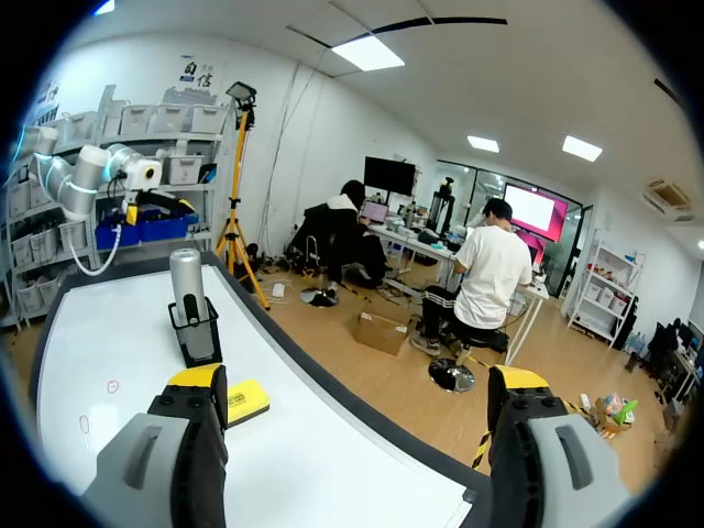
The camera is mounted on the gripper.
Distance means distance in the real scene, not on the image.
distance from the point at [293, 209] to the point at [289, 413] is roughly 2.9 m
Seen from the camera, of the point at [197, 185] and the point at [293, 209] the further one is the point at [293, 209].
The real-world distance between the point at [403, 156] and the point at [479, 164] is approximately 2.1 m.
